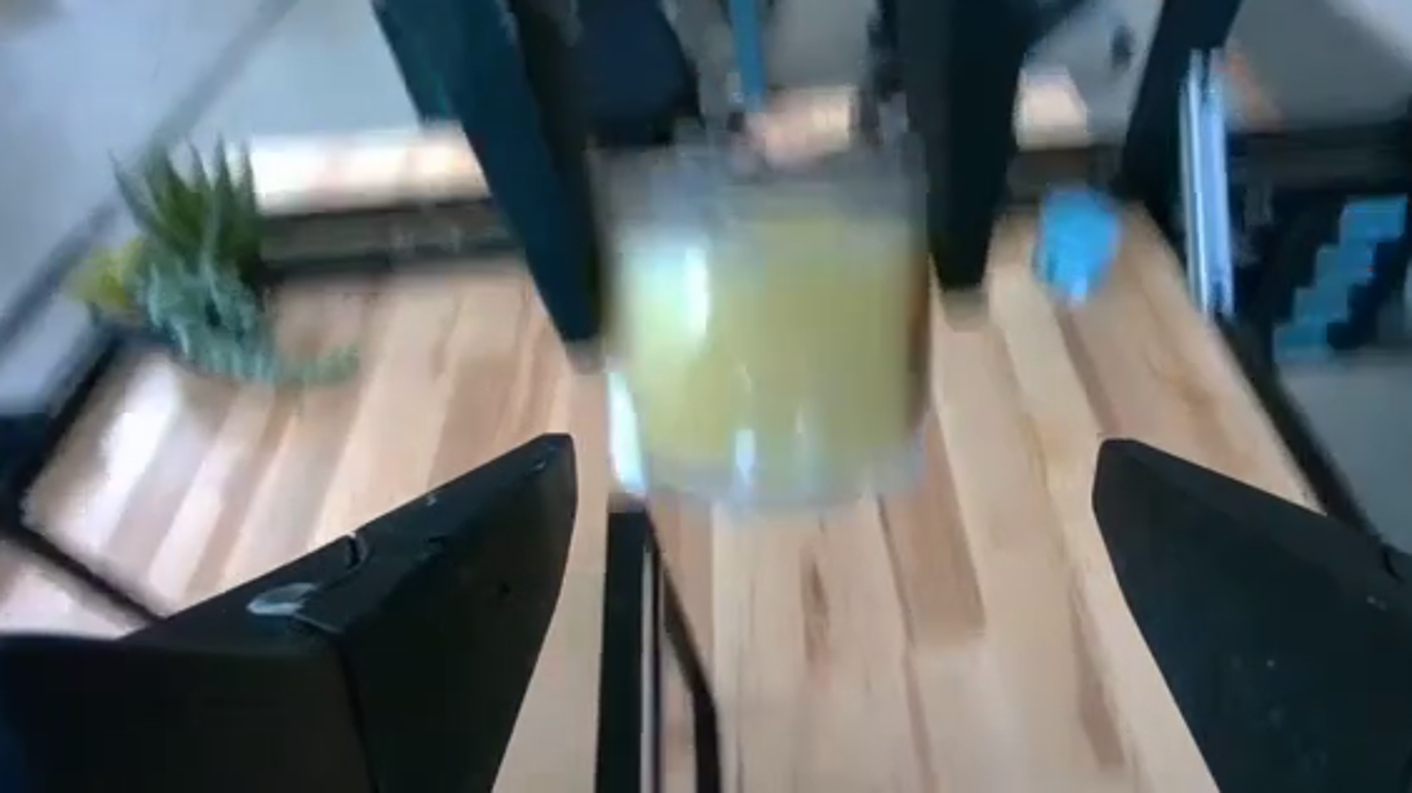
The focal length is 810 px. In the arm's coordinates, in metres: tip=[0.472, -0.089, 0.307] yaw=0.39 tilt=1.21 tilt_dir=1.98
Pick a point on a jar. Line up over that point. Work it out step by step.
Jar: at (767, 343)
Going straight down, the gripper lands at: (845, 490)
Gap right in the image ≈ -0.009 m
Gap up in the image ≈ 0.006 m
Image right, in the arm's axes = (cos(yaw), sin(yaw)) = (cos(0.39), sin(0.39)) = (0.925, 0.380)
Image up, in the arm's axes = (-sin(yaw), cos(yaw)) = (-0.380, 0.925)
Move = gap right · image right + gap up · image up = -0.009 · (0.925, 0.380) + 0.006 · (-0.380, 0.925) = (-0.011, 0.002) m
Target = tip + move = (0.472, -0.089) + (-0.011, 0.002) = (0.461, -0.087) m
Length of the move = √((-0.011)² + 0.002²) = 0.011 m
Lined up to begin with (within 0.02 m)? 0.011 < 0.02, so yes
